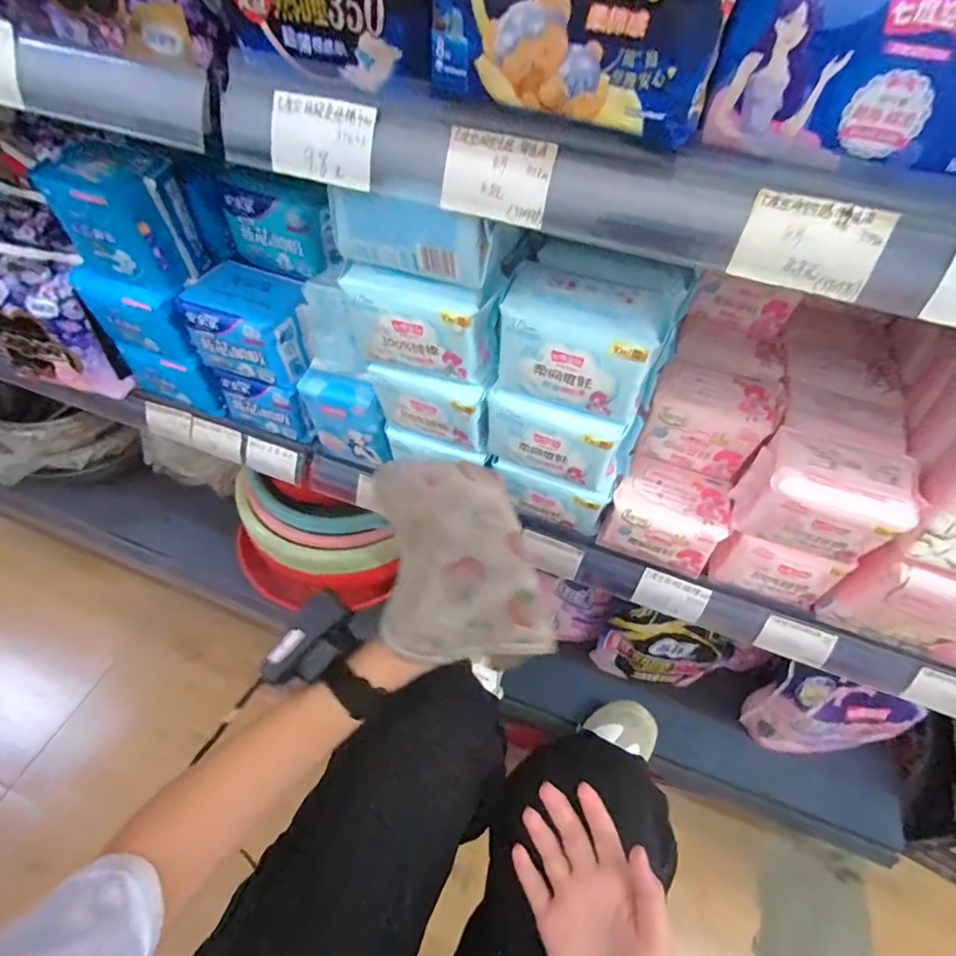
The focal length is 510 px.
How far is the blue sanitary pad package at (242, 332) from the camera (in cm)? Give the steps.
Endpoints: (177, 302), (303, 302)
Physical span ≈ 12.9 cm
Span in the image = 303 - 177 = 126 px
Depth = focal length · physical span / span in the image = 510 · 12.9 / 126 = 52.2 cm
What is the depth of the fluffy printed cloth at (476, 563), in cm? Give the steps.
Endpoints: (440, 461), (440, 665)
Physical span ≈ 15.3 cm
Span in the image = 665 - 461 = 204 px
Depth = focal length · physical span / span in the image = 510 · 15.3 / 204 = 38.2 cm
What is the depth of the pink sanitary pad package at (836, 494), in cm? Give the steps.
Endpoints: (741, 476), (919, 519)
Physical span ≈ 15.3 cm
Span in the image = √((919 - 741)² + (519 - 476)²) = 183 px
Depth = focal length · physical span / span in the image = 510 · 15.3 / 183 = 42.6 cm
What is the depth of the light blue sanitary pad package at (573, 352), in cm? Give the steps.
Endpoints: (499, 307), (661, 354)
Physical span ≈ 13.3 cm
Span in the image = √((661 - 499)² + (354 - 307)²) = 169 px
Depth = focal length · physical span / span in the image = 510 · 13.3 / 169 = 40.1 cm
